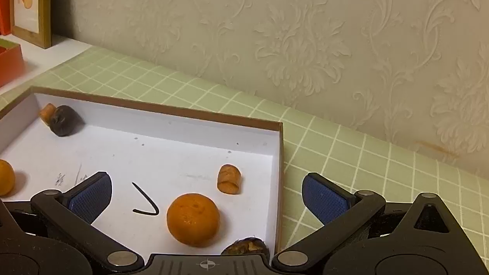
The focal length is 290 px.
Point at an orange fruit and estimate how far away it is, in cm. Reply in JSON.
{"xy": [191, 214], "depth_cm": 21.0}
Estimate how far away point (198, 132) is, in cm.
31.9
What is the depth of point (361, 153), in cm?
31.6
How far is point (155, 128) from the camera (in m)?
0.330
